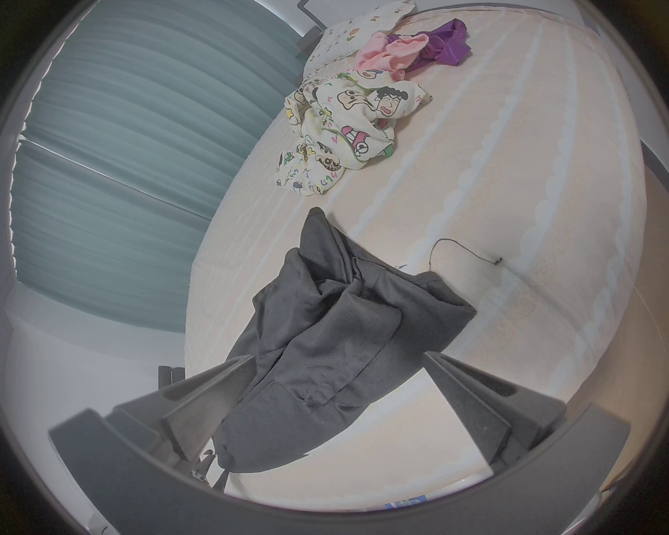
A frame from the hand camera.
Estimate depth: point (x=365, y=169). 22.8 cm
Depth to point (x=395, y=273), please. 15.8 cm
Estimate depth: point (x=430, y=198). 15.8 cm
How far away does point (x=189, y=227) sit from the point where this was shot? 129.5 cm
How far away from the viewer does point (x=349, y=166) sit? 23.3 cm
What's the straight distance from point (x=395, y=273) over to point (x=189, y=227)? 177.9 cm
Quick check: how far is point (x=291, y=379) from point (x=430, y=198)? 24.0 cm
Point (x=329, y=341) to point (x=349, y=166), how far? 22.4 cm
